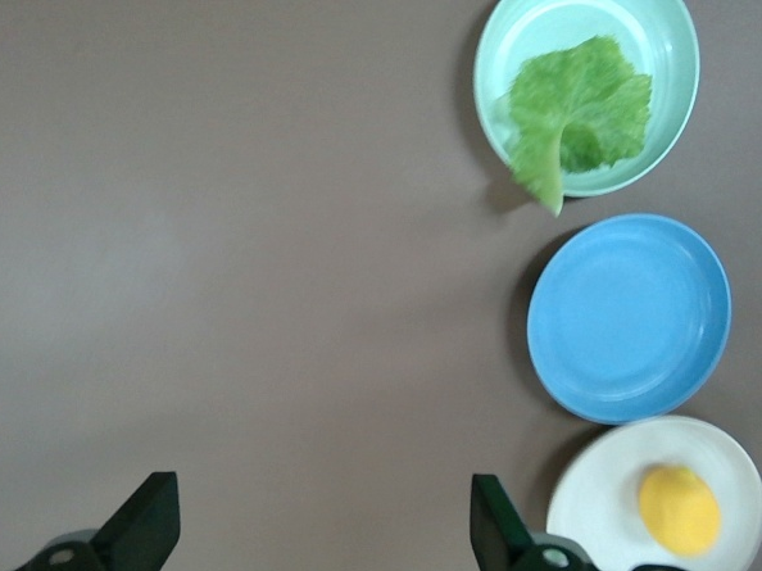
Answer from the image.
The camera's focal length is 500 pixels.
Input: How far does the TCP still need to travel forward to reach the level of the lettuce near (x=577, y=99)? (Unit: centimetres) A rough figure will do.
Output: 28 centimetres.
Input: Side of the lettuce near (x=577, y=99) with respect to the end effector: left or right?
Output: Right, that's it.
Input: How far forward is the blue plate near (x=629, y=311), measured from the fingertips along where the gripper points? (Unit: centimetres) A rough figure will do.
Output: The blue plate near (x=629, y=311) is 31 centimetres ahead.
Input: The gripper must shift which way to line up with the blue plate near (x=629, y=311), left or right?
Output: Right.
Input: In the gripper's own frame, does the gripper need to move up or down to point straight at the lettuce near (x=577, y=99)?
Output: It's up.
